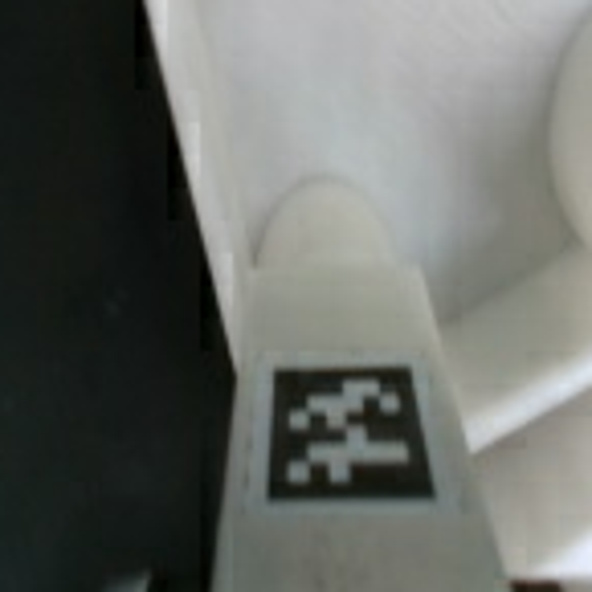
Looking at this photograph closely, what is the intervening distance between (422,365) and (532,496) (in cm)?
7.0

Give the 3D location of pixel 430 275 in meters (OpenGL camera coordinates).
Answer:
(0.031, 0.003, -0.148)

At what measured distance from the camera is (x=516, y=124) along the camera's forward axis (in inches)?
5.54

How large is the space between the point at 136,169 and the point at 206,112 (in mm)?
26

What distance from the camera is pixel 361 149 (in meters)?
0.141

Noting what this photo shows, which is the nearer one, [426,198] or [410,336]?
[410,336]

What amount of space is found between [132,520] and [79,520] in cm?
1.3

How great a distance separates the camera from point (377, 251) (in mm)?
138

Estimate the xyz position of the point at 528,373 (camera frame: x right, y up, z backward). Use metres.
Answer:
(0.046, -0.009, -0.128)

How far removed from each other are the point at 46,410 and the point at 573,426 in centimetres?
12.1

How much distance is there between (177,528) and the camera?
0.521 ft

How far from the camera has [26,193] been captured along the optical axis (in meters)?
0.140

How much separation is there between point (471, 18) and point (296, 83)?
3.8 cm

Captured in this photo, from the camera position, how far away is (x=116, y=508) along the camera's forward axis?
157mm

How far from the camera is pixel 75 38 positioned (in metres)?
0.134

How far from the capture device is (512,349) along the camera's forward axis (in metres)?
0.135

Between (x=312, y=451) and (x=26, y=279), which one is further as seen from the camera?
(x=26, y=279)

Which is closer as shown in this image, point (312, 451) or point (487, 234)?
point (312, 451)

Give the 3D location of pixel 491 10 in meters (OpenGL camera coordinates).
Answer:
(0.041, 0.034, -0.135)

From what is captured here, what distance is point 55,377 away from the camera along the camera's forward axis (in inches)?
5.87

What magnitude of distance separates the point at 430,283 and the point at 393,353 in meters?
0.062
